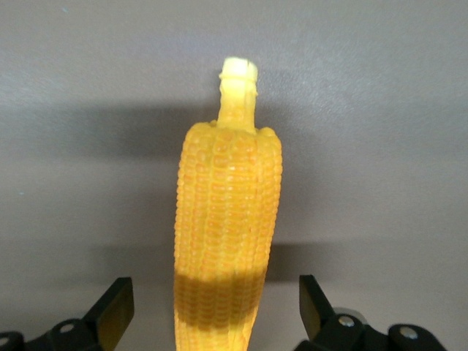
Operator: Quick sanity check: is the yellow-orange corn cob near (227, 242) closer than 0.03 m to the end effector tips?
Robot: No
